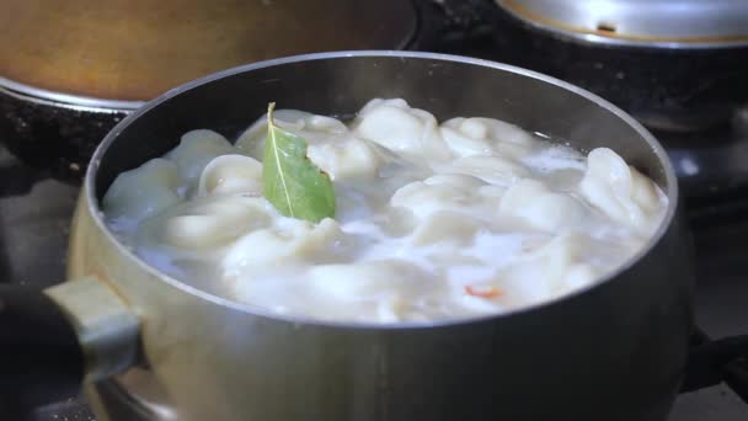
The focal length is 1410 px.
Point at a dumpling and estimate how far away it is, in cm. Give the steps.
Pixel: (287, 245)
Opposite edges: (224, 257), (345, 235)
Span in pixels = sqrt((345 - 224)^2 + (257 - 235)^2) = 123 px
Physical span: about 3.9 cm
Distance from the camera = focal length * physical span / span in pixels = 1410 * 3.9 / 123 = 44.7 cm
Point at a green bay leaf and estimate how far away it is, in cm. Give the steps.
Pixel: (294, 176)
Opposite edges: (268, 106), (318, 220)
Span in pixels = sqrt((318 - 268)^2 + (220 - 106)^2) = 124 px
Physical span: about 4.2 cm
Distance from the camera = focal length * physical span / span in pixels = 1410 * 4.2 / 124 = 47.8 cm
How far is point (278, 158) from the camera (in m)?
0.473
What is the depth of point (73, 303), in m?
0.405
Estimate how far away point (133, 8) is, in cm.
61.6
